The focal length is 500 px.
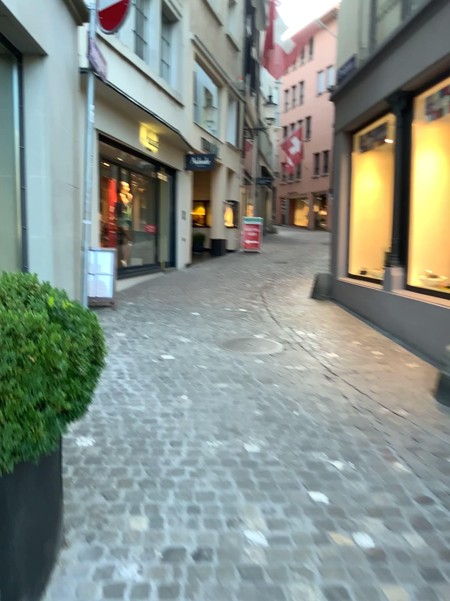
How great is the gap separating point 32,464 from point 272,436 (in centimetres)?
183

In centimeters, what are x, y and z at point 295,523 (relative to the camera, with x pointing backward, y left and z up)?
(-224, -32, -103)

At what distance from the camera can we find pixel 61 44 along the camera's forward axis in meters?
3.77

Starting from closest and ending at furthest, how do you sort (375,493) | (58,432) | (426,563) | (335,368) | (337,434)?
(58,432), (426,563), (375,493), (337,434), (335,368)

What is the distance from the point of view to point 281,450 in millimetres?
2957

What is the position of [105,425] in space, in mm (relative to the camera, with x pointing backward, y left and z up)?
(-3201, 762, -841)

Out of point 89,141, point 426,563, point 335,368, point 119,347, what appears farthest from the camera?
point 119,347

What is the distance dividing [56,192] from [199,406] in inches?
78.7

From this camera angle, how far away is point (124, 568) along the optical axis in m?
1.91

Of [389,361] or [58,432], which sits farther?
[389,361]

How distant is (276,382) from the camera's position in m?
4.22

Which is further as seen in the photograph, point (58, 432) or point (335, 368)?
point (335, 368)

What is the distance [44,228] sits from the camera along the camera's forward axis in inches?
153

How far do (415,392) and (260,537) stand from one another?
242 cm

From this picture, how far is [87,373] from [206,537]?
1006 millimetres

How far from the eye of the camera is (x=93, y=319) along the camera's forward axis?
166 cm

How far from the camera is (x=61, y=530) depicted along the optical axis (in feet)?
6.27

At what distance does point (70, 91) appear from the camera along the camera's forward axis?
392 cm

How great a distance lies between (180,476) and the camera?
2609mm

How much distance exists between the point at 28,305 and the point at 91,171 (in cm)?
309

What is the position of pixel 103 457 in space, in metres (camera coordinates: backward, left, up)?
(-2.79, 0.68, -0.92)

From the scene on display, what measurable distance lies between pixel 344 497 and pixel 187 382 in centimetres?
188
